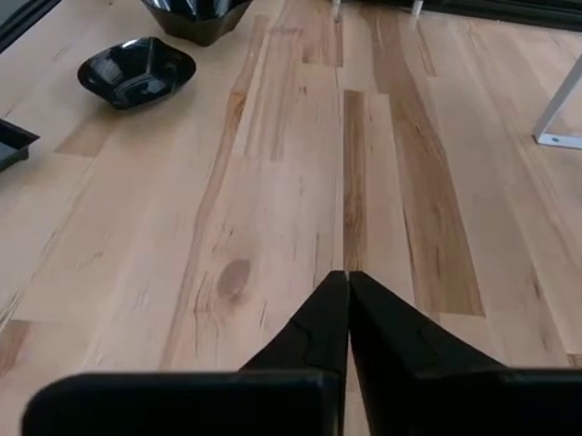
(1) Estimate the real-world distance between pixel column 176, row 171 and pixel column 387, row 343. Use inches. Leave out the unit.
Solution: 10.0
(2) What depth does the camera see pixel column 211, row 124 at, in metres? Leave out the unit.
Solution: 0.330
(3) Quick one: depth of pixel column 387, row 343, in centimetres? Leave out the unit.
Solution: 6.5
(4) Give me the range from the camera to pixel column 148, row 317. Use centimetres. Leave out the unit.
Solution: 21.9
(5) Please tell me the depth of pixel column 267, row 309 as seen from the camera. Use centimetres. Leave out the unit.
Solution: 22.7
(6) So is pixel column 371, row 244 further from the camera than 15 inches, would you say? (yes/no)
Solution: No.
